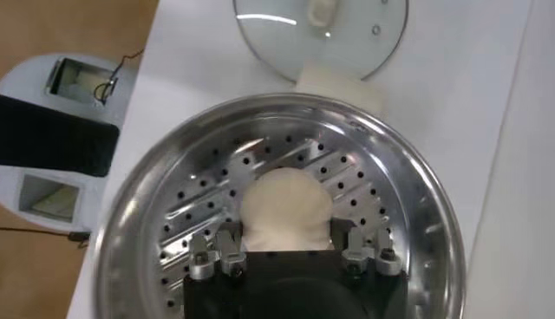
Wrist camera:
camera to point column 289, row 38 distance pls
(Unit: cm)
45.3 cm

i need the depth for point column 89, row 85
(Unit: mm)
983 mm

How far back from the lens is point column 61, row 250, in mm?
1115 mm

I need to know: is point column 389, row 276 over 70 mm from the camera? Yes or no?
Yes

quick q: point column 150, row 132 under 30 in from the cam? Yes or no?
Yes

